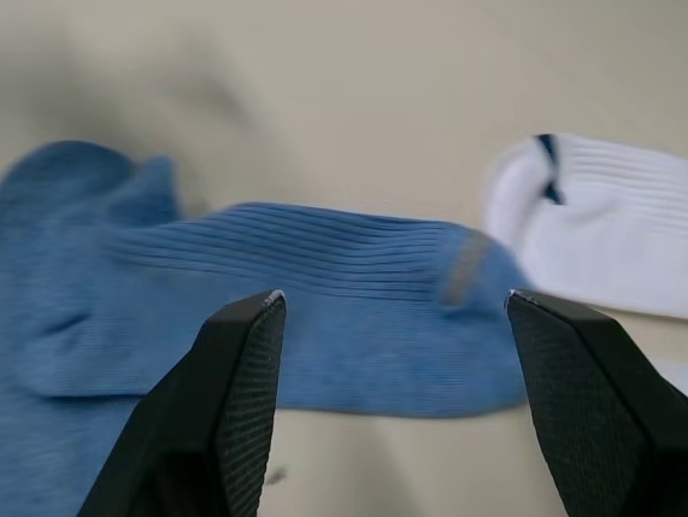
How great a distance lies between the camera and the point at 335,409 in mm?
155

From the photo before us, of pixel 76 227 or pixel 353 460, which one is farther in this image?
pixel 76 227

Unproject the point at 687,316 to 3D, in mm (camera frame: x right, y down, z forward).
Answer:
(131, 22, 175)

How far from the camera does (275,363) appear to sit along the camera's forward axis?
0.092 meters

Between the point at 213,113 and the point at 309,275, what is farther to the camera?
the point at 213,113

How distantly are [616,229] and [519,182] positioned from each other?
4.6cm

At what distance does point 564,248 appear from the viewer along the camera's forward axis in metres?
0.193

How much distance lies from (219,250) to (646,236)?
0.584 ft

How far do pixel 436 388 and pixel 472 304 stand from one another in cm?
3.4

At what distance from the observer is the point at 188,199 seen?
21.4 cm

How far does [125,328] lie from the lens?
167mm

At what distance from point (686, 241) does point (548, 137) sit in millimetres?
78

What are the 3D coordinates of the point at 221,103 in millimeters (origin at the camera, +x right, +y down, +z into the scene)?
(-67, -84, 256)

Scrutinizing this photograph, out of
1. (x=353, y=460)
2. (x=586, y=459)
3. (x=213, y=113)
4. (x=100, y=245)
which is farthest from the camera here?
(x=213, y=113)

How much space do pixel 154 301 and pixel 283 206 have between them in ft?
0.196

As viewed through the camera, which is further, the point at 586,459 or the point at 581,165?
the point at 581,165

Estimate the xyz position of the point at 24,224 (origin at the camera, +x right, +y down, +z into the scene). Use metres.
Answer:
(-0.134, -0.014, 0.200)

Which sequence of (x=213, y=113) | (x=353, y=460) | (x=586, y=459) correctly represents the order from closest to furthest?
1. (x=586, y=459)
2. (x=353, y=460)
3. (x=213, y=113)

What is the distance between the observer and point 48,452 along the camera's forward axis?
0.144 meters

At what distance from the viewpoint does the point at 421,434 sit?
15.2cm

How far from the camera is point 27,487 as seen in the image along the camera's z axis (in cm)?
13.9

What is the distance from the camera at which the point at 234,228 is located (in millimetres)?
184
